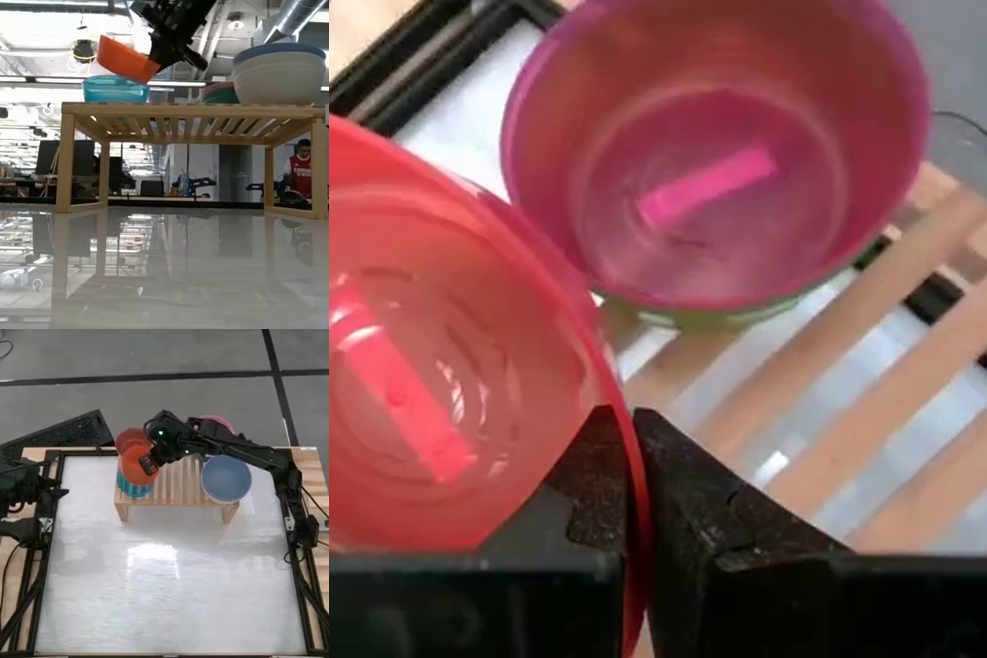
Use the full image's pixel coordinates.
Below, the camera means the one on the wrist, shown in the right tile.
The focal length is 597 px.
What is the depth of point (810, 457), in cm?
19.0
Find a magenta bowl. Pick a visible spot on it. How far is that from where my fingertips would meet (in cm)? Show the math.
Where the fingertips would meet: at (630, 434), depth ≈ 10.9 cm
Magenta bowl: at (723, 156), depth ≈ 21.1 cm
Ahead = object depth - fingertip depth = 21.1 - 10.9 = 10.2 cm
Right of the fingertips ≈ 4.3 cm
Down from the fingertips ≈ -8.1 cm
Distance = √(ahead² + right² + down²) = √(10.2² + 4.3² + (-8.1)²) = 13.7 cm
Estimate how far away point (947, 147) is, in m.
1.326
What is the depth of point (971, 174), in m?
1.292
